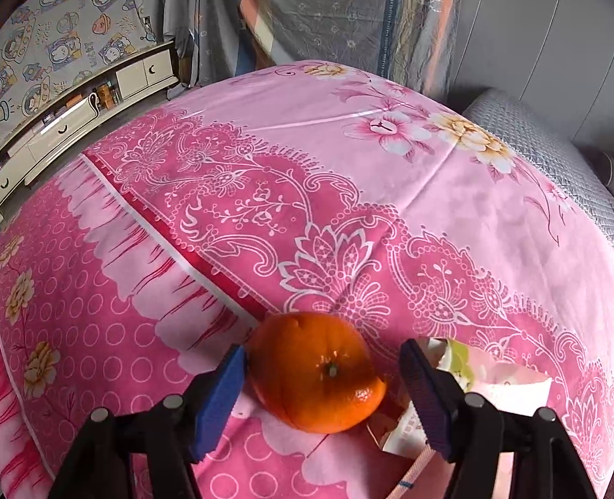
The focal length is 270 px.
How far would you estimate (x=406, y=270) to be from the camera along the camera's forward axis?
0.553ft

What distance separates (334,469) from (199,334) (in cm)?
10.1

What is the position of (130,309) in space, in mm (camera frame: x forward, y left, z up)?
(140, 110, -33)

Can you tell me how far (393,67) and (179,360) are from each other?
51.61 inches

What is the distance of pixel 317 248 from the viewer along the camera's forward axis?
0.17 metres

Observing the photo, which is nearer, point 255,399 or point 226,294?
point 255,399

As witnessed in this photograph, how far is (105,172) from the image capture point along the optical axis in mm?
225

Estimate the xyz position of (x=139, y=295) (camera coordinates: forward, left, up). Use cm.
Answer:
(14.7, 10.6, -2.6)

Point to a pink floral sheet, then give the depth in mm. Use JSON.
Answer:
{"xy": [279, 189], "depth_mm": 206}

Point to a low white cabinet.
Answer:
(70,122)

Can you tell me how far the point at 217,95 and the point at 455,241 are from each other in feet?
1.12

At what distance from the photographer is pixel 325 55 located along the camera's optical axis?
1.12m

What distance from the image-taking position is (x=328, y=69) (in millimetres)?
389

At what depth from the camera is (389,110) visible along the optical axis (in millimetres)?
303

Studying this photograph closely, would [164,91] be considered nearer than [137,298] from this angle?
No

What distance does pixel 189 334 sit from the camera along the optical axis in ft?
0.45

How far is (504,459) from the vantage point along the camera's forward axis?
0.08m

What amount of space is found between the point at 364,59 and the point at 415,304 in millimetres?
1289

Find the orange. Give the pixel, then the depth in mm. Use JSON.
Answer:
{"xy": [318, 371], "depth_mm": 99}

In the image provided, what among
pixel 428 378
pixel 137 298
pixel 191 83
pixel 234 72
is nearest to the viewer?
pixel 428 378
